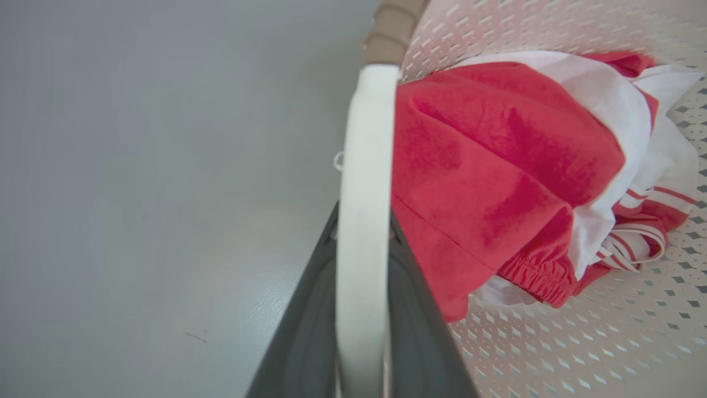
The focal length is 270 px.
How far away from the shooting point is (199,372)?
24.5 cm

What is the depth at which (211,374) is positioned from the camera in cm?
24.7

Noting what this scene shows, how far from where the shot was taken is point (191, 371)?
0.245m
